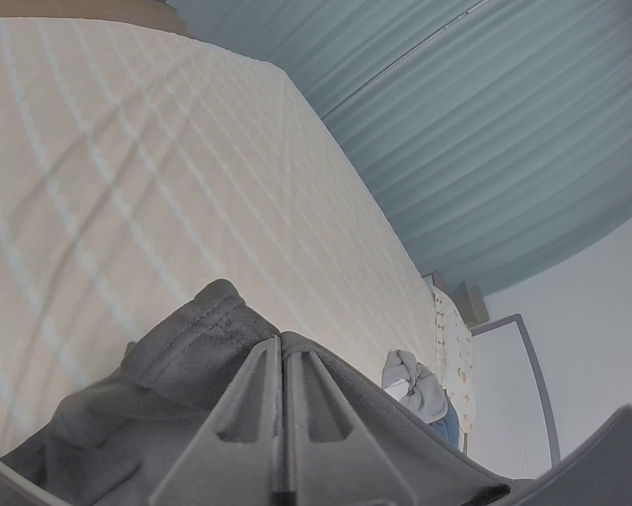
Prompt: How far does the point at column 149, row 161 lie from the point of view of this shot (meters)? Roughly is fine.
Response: The camera is 0.31 m from the point at column 149, row 161.

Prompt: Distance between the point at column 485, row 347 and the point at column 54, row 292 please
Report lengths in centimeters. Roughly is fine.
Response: About 185 cm apart.

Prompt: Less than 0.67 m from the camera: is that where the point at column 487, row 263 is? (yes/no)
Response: no

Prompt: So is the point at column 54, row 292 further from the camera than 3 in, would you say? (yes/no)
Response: yes

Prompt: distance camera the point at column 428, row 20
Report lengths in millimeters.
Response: Approximately 949 mm.

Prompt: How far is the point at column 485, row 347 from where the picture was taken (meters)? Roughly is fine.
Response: It's 1.36 m away.

